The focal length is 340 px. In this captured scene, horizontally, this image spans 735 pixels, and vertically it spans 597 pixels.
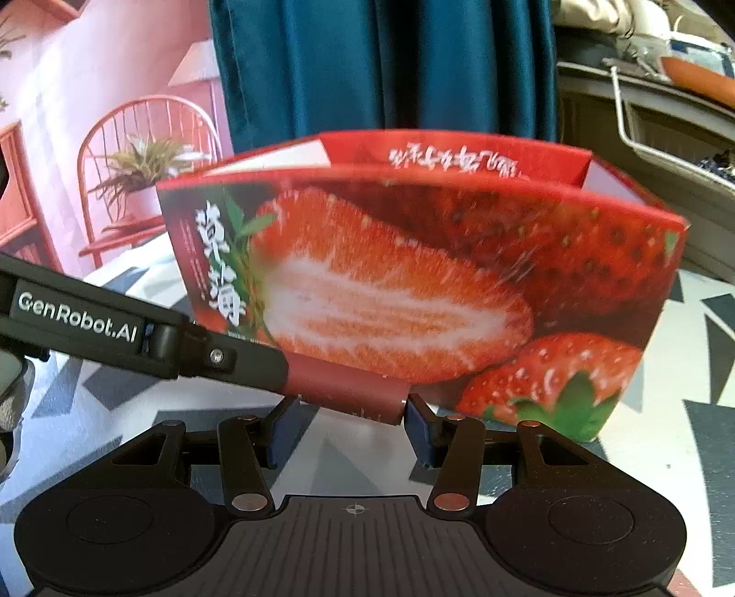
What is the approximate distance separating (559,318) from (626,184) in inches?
4.51

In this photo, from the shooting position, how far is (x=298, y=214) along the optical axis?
16.0 centimetres

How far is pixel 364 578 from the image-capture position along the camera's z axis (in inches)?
1.57

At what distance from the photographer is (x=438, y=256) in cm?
13.9

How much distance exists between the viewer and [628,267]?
0.323 ft

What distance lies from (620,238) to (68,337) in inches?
6.87

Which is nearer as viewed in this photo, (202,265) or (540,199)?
(540,199)

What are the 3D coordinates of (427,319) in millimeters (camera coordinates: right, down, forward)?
(36, -1, 159)

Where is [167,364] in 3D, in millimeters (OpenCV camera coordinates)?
(-50, 12, 85)

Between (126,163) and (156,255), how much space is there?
19.62 inches

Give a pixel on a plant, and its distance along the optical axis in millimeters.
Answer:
(142,169), 725 millimeters

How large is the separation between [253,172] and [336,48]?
1.059 ft

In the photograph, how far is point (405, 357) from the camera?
17.8 cm

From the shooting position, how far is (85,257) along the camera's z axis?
2.401 feet

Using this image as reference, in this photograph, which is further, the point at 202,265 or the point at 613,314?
the point at 202,265

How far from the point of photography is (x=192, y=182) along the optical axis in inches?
7.24

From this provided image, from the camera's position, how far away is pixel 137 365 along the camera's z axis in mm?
78

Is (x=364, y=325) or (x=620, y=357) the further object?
(x=364, y=325)

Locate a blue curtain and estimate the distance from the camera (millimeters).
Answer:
(381, 69), 363 millimeters
